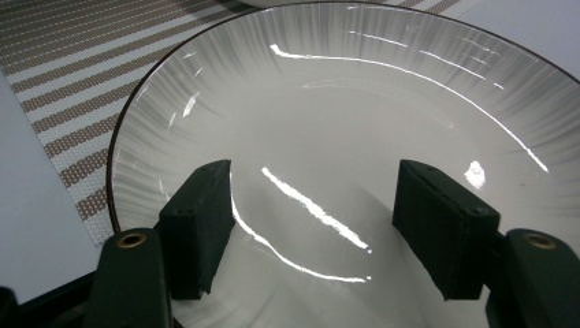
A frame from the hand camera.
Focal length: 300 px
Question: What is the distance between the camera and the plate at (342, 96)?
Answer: 15.6 centimetres

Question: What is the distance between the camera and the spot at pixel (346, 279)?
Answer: 9.9 centimetres

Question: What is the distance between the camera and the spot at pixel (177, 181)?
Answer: 11.4 centimetres

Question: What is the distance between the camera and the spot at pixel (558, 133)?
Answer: 11.9 centimetres

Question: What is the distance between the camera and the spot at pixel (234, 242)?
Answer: 10.4 centimetres

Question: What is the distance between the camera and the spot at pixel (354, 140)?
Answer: 13.9 centimetres

